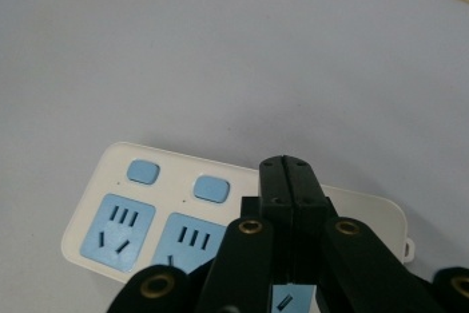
If the photo were rotated 180 degrees, which side of the blue sockets would the blue rocker switch be on, right or left? Left
With a horizontal ruler's zero at the left edge of the photo, which has the smaller reading, the blue sockets or the blue rocker switch? The blue sockets
